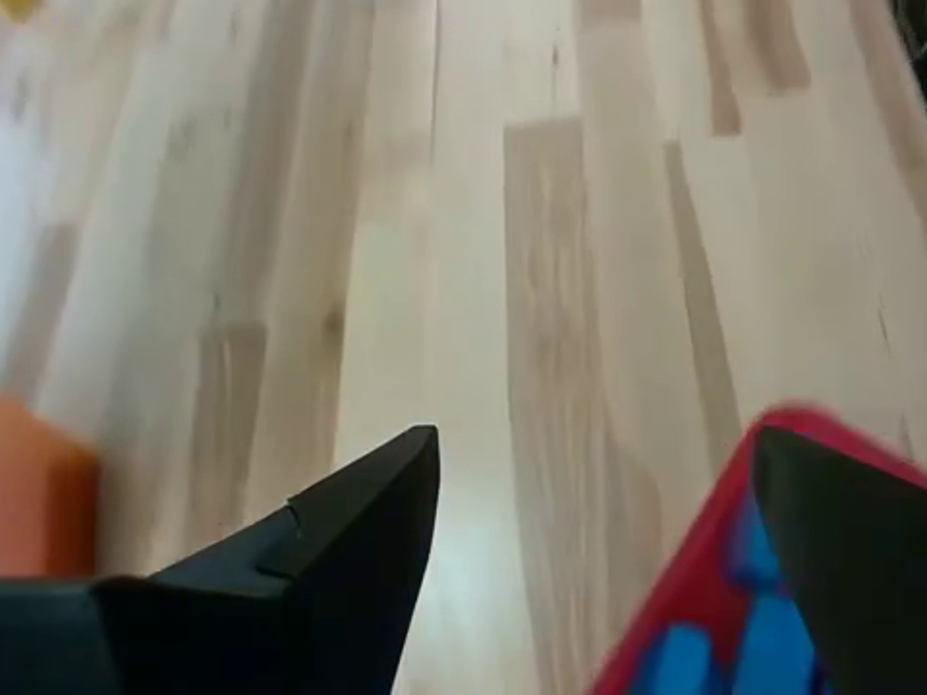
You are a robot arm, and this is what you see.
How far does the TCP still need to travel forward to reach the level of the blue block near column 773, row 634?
Estimated 7.7 centimetres.

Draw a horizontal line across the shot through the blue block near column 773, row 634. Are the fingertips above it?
Yes.

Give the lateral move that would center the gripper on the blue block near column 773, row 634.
About 7.4 centimetres right, I think.

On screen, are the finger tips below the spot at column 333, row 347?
Yes.

